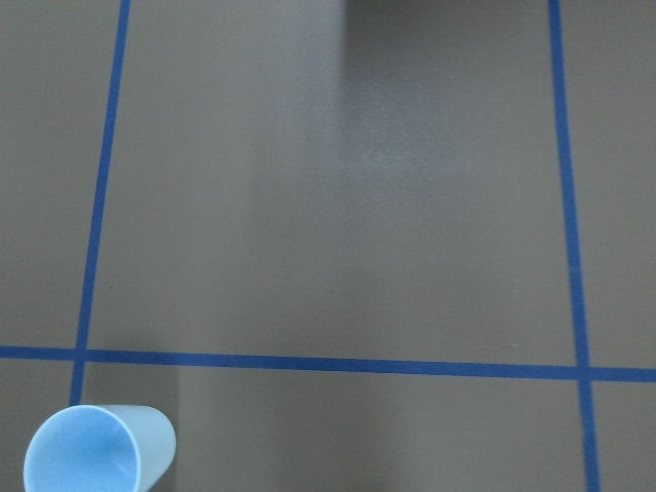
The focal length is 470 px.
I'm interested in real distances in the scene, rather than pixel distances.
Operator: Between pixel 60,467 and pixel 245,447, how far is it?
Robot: 117 mm.
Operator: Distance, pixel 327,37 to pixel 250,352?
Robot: 257 mm.
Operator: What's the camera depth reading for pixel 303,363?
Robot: 346 mm.
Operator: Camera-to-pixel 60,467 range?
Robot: 293 mm.
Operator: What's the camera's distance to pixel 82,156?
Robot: 386 mm.
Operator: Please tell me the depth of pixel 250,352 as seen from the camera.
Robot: 351 mm.
